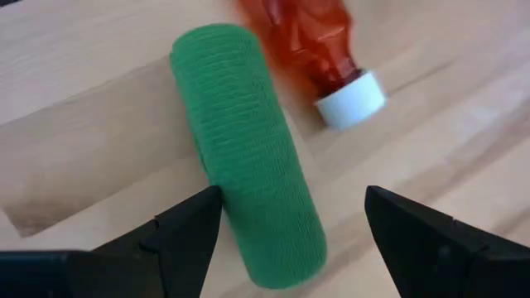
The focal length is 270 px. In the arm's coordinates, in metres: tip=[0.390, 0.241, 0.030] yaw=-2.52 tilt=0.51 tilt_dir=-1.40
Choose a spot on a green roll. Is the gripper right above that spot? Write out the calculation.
Green roll: at (248, 157)
Where the gripper would land: (292, 196)
Error right in the image ≈ -0.019 m
Error up in the image ≈ 0.015 m
Image right, in the arm's axes = (cos(yaw), sin(yaw)) = (cos(-2.52), sin(-2.52)) = (-0.813, -0.582)
Image up, in the arm's axes = (-sin(yaw), cos(yaw)) = (0.582, -0.813)
Move = error right · image right + error up · image up = -0.019 · (-0.813, -0.582) + 0.015 · (0.582, -0.813) = (0.024, -0.001) m
New position = tip + move = (0.390, 0.241) + (0.024, -0.001) = (0.414, 0.240) m
Length of the move = √(0.024² + (-0.001)²) = 0.024 m
Lined up (within 0.02 m)? 0.024 ≥ 0.02, so no
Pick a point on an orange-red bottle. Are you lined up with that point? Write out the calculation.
Orange-red bottle: at (319, 45)
Where the gripper would land: (292, 196)
Error right in the image ≈ 0.014 m
Error up in the image ≈ 0.065 m
Image right, in the arm's axes = (cos(yaw), sin(yaw)) = (cos(-2.52), sin(-2.52)) = (-0.813, -0.582)
Image up, in the arm's axes = (-sin(yaw), cos(yaw)) = (0.582, -0.813)
Move = error right · image right + error up · image up = 0.014 · (-0.813, -0.582) + 0.065 · (0.582, -0.813) = (0.026, -0.061) m
New position = tip + move = (0.390, 0.241) + (0.026, -0.061) = (0.416, 0.180) m
Length of the move = √(0.026² + (-0.061)²) = 0.066 m
Lined up (within 0.02 m)? 0.066 ≥ 0.02, so no
